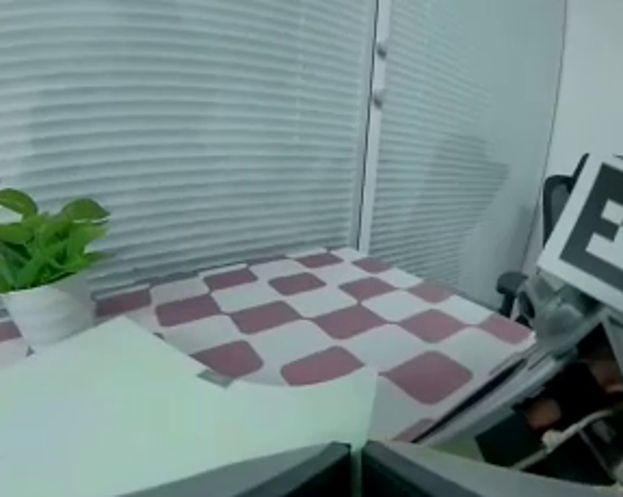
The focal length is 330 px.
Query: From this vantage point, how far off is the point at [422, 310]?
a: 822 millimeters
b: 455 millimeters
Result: b: 455 millimeters
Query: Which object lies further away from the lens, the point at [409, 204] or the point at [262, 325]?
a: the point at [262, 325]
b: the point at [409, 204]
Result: b: the point at [409, 204]
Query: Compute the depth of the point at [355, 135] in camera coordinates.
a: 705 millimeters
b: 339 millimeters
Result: a: 705 millimeters
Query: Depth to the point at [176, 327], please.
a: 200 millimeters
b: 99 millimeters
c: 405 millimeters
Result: c: 405 millimeters
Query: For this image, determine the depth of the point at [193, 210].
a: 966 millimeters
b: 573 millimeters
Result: b: 573 millimeters
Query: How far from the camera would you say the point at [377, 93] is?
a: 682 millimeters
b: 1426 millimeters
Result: a: 682 millimeters
